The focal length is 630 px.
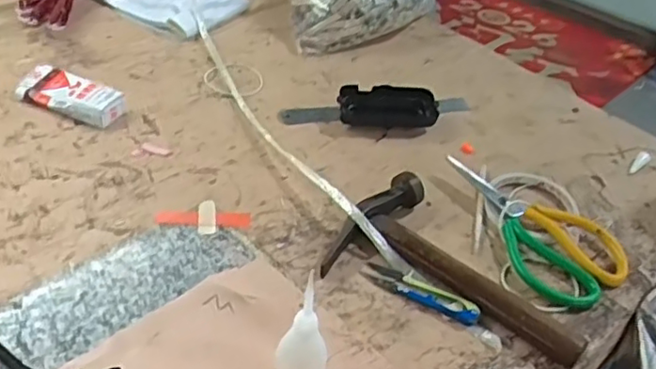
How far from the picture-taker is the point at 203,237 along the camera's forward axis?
533 mm

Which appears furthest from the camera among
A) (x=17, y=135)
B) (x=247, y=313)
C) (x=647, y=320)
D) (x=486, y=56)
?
(x=486, y=56)

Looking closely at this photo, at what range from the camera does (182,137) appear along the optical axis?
0.66 metres

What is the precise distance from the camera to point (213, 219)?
550 millimetres

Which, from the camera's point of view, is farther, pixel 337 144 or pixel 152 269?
pixel 337 144

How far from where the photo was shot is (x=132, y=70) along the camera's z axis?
73.8 centimetres

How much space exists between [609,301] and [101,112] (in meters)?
0.52

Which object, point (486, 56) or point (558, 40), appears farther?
point (558, 40)

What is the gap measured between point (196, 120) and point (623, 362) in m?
0.48

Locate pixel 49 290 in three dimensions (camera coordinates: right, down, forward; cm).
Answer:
(-21.1, 8.0, 47.8)

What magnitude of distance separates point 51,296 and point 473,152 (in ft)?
1.41

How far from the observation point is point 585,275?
0.55 metres

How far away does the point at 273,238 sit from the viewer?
56.5 cm

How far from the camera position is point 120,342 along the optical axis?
0.45 meters

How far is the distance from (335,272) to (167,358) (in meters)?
0.16

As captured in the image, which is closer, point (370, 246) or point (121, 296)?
point (121, 296)

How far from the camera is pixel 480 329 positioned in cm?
50.6

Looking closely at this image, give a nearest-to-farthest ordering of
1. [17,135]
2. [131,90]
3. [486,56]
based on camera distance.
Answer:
[17,135] → [131,90] → [486,56]

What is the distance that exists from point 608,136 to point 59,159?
0.59 m

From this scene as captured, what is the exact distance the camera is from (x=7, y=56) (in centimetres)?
73.6

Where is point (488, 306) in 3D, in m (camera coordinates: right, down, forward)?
(0.130, 0.099, 0.511)

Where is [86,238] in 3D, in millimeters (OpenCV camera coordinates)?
(-208, 47, 543)

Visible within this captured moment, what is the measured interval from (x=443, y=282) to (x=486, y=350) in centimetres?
6.6
